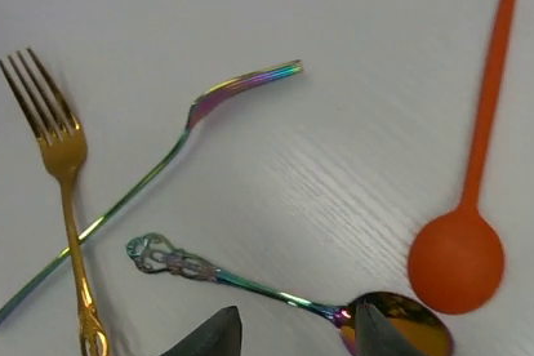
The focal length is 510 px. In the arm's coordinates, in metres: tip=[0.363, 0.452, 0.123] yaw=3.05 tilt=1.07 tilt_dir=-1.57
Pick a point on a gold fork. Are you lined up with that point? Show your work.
Gold fork: at (57, 129)
Spot straight below the gripper: (340, 327)
Offset right in the picture ≈ -0.147 m
Offset up in the picture ≈ 0.106 m
Picture right, in the arm's axes = (cos(yaw), sin(yaw)) = (cos(3.05), sin(3.05)) = (-0.996, 0.091)
Picture up, in the arm's axes = (-sin(yaw), cos(yaw)) = (-0.091, -0.996)
Move = offset right × picture right + offset up × picture up = -0.147 × (-0.996, 0.091) + 0.106 × (-0.091, -0.996) = (0.137, -0.119) m
Goal = tip + move = (0.363, 0.452) + (0.137, -0.119) = (0.500, 0.333) m
Length of the move = √(0.137² + (-0.119)²) = 0.181 m
Lined up (within 0.02 m)? 0.181 ≥ 0.02, so no
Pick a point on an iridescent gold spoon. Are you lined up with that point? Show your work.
Iridescent gold spoon: at (154, 256)
Spot straight below the gripper: (340, 327)
Offset right in the picture ≈ -0.093 m
Offset up in the picture ≈ 0.037 m
Picture right, in the arm's axes = (cos(yaw), sin(yaw)) = (cos(3.05), sin(3.05)) = (-0.996, 0.091)
Picture up, in the arm's axes = (-sin(yaw), cos(yaw)) = (-0.091, -0.996)
Move = offset right × picture right + offset up × picture up = -0.093 × (-0.996, 0.091) + 0.037 × (-0.091, -0.996) = (0.089, -0.045) m
Goal = tip + move = (0.363, 0.452) + (0.089, -0.045) = (0.452, 0.407) m
Length of the move = √(0.089² + (-0.045)²) = 0.100 m
Lined up (within 0.02 m)? 0.100 ≥ 0.02, so no
